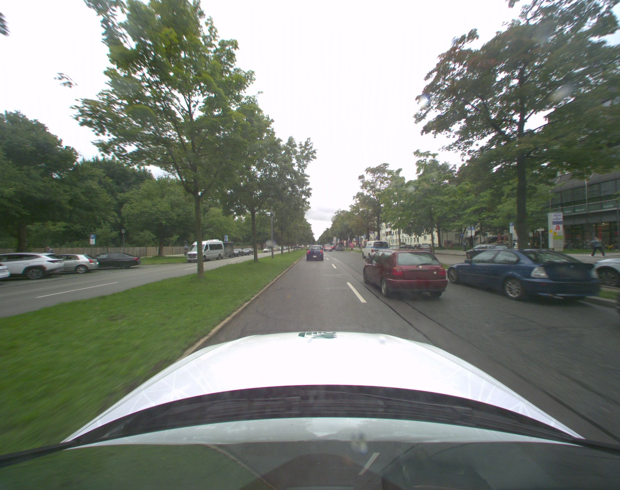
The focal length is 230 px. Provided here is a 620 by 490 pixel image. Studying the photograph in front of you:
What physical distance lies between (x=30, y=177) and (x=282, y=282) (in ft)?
63.2

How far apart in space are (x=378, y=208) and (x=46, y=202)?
29005 millimetres

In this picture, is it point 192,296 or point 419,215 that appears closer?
point 192,296

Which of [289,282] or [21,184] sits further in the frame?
[21,184]

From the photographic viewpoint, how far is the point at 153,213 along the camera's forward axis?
29.2m

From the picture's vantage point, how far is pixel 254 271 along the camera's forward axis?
39.6ft

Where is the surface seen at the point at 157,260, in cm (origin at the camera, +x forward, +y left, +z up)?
(2932, 1975, -210)

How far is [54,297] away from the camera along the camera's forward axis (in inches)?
319

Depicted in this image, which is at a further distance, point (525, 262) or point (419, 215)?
point (419, 215)

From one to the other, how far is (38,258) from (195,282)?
14405 millimetres

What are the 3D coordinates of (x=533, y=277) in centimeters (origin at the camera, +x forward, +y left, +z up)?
(584, -553, -84)

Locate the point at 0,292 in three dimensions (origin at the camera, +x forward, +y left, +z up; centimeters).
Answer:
(986, 1335, -207)

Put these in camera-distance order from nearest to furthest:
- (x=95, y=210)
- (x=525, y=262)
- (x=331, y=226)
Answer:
(x=525, y=262), (x=95, y=210), (x=331, y=226)

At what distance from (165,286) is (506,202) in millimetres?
14563

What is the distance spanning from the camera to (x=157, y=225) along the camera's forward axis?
32.5 meters

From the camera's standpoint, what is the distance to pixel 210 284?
25.2ft

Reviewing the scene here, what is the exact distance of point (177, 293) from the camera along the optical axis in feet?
21.1

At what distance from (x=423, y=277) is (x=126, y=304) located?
6.67 meters

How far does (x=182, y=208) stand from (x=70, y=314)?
31.4 m

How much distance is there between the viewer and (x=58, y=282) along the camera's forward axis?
12629 millimetres

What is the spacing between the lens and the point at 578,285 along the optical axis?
5.63 meters

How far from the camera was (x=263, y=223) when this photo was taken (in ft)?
89.8

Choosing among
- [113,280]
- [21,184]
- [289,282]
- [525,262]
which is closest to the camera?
[525,262]
